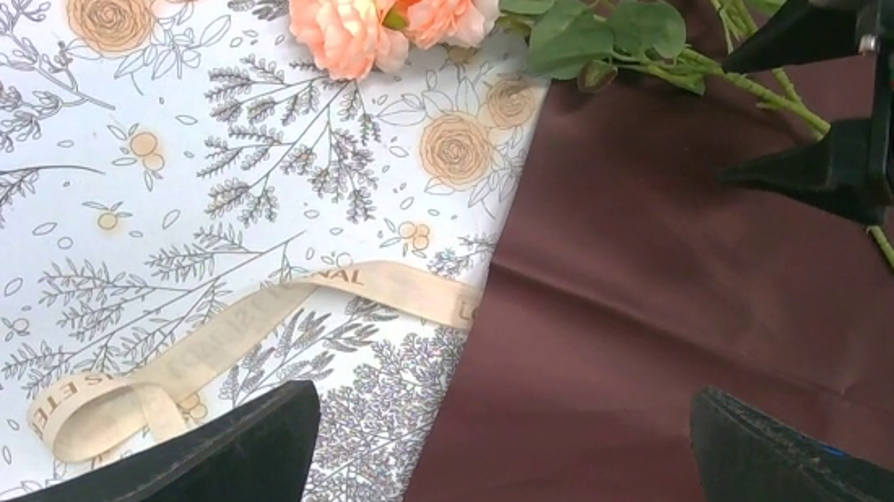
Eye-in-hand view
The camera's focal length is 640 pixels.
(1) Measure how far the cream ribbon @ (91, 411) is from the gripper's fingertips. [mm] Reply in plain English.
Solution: 262 mm in a straight line.
